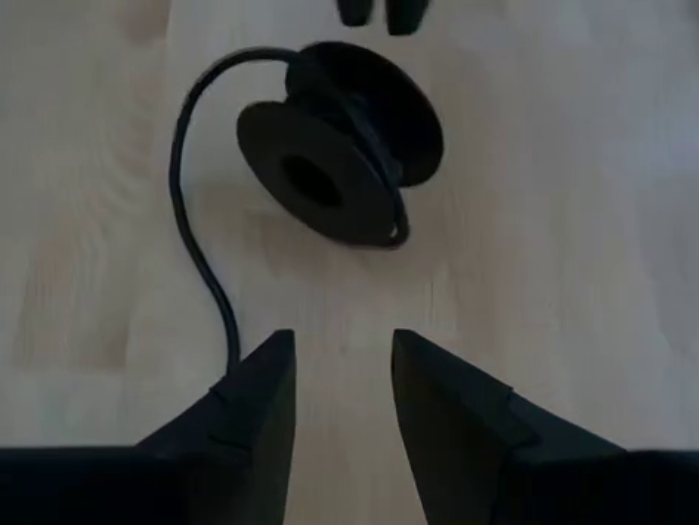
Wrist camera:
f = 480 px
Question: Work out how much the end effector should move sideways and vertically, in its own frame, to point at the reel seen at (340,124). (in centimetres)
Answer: To center the reel seen at (340,124) on the tool axis, the gripper moves 0.2 cm to the right and 4.6 cm up.

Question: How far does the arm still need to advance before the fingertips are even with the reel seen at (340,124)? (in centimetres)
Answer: The approach depth from the fingertips to the reel seen at (340,124) is about 5.3 cm.

